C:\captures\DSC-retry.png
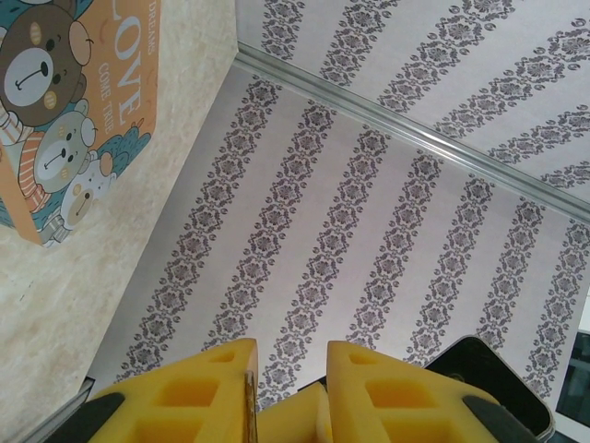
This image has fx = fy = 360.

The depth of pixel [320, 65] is 73.9 centimeters.
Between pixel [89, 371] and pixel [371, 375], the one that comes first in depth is pixel [371, 375].
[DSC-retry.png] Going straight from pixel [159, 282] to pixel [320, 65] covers 54.8 centimeters.
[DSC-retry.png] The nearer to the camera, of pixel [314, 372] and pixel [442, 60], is pixel [442, 60].
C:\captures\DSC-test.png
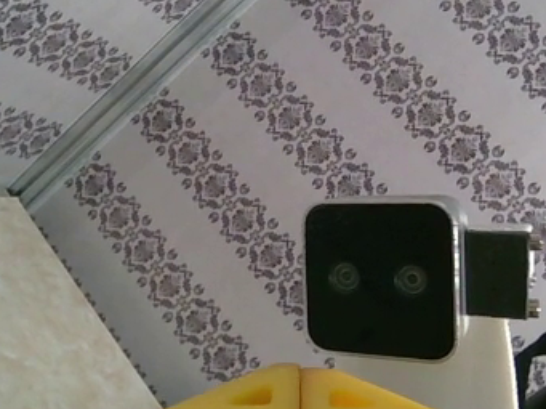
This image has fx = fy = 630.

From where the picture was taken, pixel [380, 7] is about 79.9 centimeters away.
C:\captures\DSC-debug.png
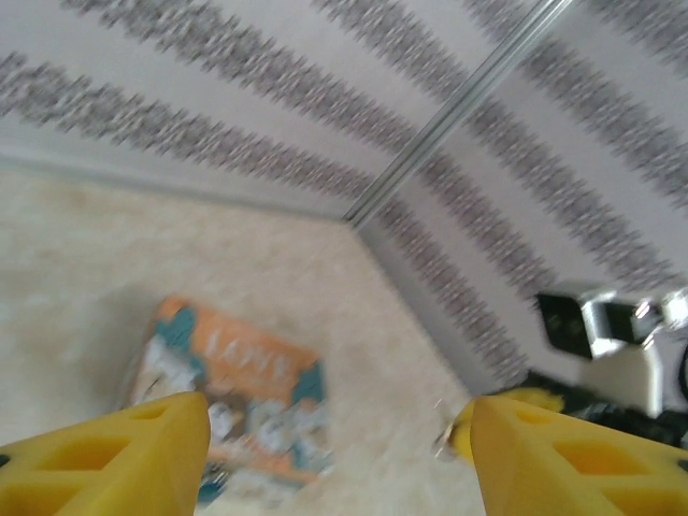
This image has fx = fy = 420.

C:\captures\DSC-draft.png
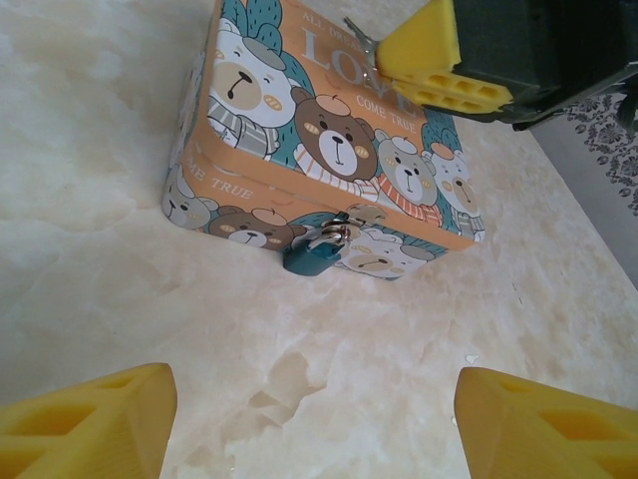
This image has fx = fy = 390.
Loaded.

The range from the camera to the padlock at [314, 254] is 21.8 centimeters.
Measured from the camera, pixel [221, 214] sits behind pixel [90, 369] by 3.8 centimeters.
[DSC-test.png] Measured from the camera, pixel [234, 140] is 84.3 centimeters away.
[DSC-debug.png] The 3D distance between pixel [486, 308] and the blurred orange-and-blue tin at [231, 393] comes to 59.6 centimeters.
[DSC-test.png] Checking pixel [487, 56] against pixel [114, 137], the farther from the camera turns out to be pixel [114, 137].
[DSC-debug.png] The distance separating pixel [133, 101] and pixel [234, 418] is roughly 39.2 centimeters.
